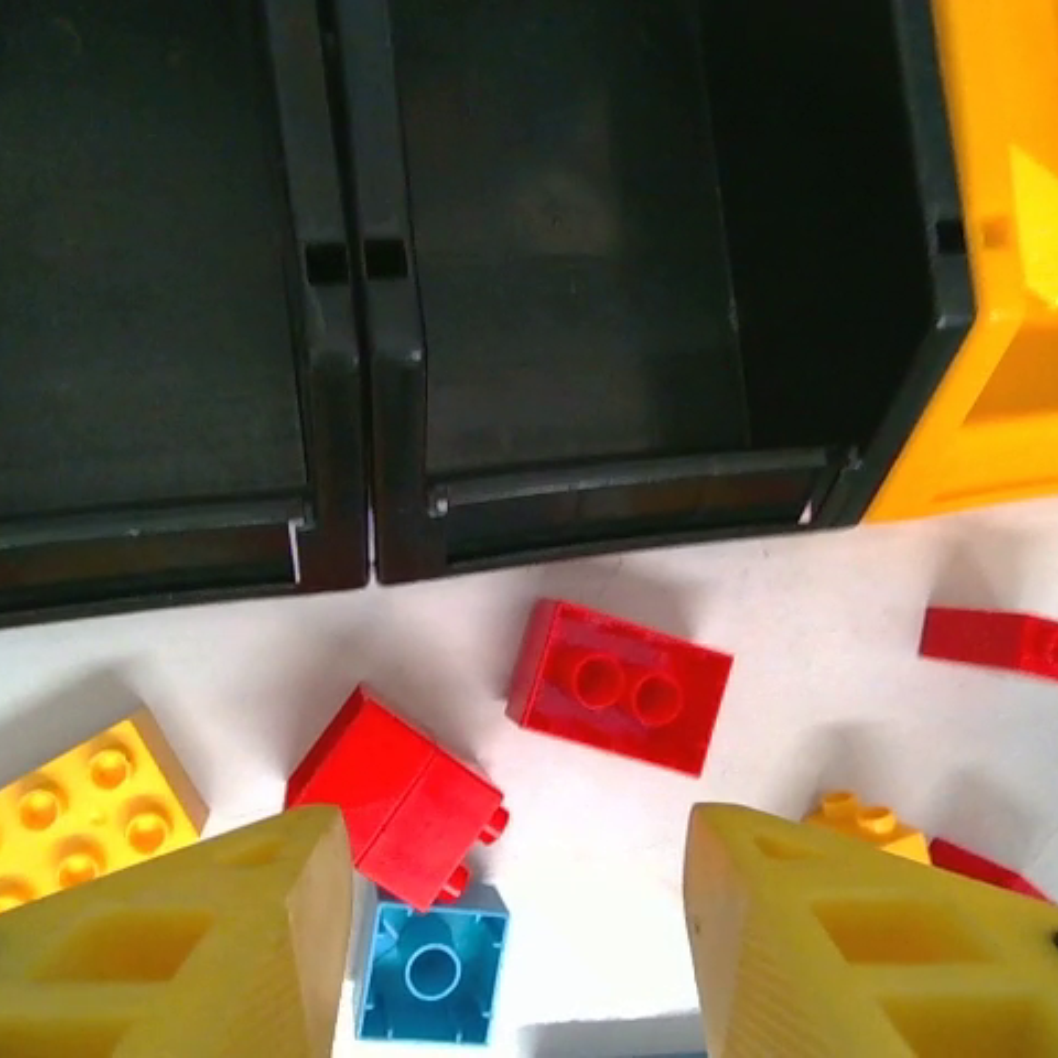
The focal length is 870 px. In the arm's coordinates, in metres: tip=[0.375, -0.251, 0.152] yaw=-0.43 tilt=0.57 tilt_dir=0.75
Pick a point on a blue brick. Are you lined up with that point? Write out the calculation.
Blue brick: pixel (435, 970)
Going straight down, the gripper lands at: (407, 721)
Error right in the image ≈ 0.007 m
Error up in the image ≈ -0.059 m
Image right, in the arm's axes = (cos(yaw), sin(yaw)) = (cos(-0.43), sin(-0.43)) = (0.909, -0.417)
Image up, in the arm's axes = (-sin(yaw), cos(yaw)) = (0.417, 0.909)
Move = error right × image right + error up × image up = 0.007 × (0.909, -0.417) + (-0.059) × (0.417, 0.909) = (-0.018, -0.057) m
New position = tip + move = (0.375, -0.251) + (-0.018, -0.057) = (0.357, -0.308) m
Distance to move = √((-0.018)² + (-0.057)²) = 0.060 m
Lined up (within 0.02 m)? 0.060 ≥ 0.02, so no
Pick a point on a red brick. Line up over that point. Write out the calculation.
Red brick: pixel (618, 686)
Going straight down, the gripper lands at: (407, 721)
Error right in the image ≈ 0.053 m
Error up in the image ≈ 0.005 m
Image right, in the arm's axes = (cos(yaw), sin(yaw)) = (cos(-0.43), sin(-0.43)) = (0.909, -0.417)
Image up, in the arm's axes = (-sin(yaw), cos(yaw)) = (0.417, 0.909)
Move = error right × image right + error up × image up = 0.053 × (0.909, -0.417) + 0.005 × (0.417, 0.909) = (0.050, -0.018) m
New position = tip + move = (0.375, -0.251) + (0.050, -0.018) = (0.425, -0.269) m
Distance to move = √(0.050² + (-0.018)²) = 0.053 m
Lined up before moving (within 0.02 m)? 0.053 ≥ 0.02, so no
